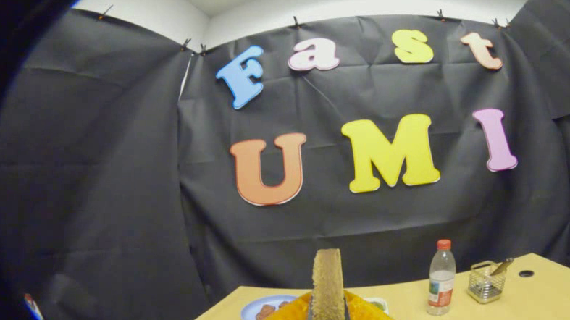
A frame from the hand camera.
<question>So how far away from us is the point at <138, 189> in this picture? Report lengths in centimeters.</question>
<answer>77.0 cm</answer>
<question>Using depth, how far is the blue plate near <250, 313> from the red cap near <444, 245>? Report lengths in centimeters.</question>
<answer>56.4 cm</answer>
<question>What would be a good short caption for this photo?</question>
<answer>Colourful letters above a tabletop</answer>
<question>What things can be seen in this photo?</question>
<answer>Colourful letters on a black backdrop, a table, a bottle with a red cap, a small wire basket, a plate with brownish items on it, and part of a gripper.</answer>
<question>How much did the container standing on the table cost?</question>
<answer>The photo can't show what it cost, so I can't tell.</answer>
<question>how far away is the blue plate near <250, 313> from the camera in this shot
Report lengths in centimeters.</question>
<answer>52.1 cm</answer>
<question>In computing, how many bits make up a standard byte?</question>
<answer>Eight bits</answer>
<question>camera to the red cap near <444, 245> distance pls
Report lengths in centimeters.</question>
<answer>38.8 cm</answer>
